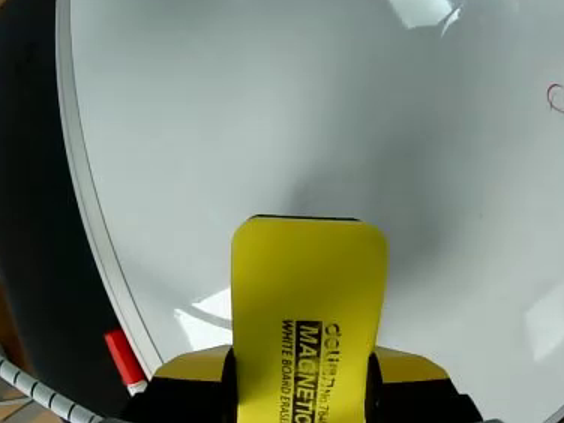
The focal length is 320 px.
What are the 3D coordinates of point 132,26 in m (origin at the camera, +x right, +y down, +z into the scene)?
(-0.112, -0.136, 0.186)

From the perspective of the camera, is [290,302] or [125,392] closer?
[290,302]

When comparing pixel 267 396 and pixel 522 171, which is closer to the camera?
pixel 267 396

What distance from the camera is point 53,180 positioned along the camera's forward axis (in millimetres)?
186

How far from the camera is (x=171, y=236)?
177 millimetres

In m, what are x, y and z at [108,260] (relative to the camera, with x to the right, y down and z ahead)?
(-0.111, 0.031, 0.179)

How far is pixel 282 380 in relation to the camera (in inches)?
3.57

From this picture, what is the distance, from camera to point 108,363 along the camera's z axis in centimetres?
17.8

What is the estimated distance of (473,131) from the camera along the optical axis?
17.0 cm

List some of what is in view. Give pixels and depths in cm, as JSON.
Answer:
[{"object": "yellow eraser", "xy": [306, 365], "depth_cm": 9.1}]

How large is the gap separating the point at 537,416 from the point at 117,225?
0.36m

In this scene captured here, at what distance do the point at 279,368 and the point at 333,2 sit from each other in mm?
213

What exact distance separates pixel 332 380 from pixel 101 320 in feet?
0.55

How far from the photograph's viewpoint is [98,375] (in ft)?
0.59

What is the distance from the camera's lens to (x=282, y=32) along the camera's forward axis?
17.9cm

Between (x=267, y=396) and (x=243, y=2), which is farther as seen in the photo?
(x=243, y=2)

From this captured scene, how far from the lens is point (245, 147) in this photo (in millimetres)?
177

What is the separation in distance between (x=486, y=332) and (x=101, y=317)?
256 millimetres
